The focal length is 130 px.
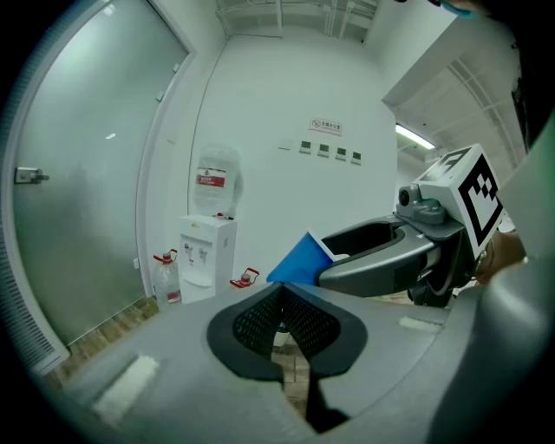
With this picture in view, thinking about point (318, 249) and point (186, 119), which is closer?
point (318, 249)

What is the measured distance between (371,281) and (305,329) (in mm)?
56

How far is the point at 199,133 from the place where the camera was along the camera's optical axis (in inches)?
34.43

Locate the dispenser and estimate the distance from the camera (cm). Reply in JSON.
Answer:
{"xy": [206, 251], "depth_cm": 71.4}

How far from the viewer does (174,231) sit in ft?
3.128

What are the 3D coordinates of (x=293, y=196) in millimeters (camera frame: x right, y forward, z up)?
(100, 891, 163)

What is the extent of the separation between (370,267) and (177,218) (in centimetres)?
126.3

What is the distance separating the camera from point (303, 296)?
0.083 meters

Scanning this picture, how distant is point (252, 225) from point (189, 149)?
83.5cm

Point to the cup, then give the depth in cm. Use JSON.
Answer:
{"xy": [299, 261], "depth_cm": 11.9}

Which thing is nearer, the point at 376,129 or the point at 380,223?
the point at 380,223

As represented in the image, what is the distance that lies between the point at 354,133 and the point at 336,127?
150mm

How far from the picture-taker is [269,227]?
0.918 meters

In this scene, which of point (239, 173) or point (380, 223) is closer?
point (380, 223)

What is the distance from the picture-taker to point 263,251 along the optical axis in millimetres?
937

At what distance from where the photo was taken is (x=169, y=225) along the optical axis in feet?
3.122

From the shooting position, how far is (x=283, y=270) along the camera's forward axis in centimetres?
12.9

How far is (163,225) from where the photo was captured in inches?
36.64

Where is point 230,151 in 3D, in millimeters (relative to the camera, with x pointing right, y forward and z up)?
(-279, 674, 393)
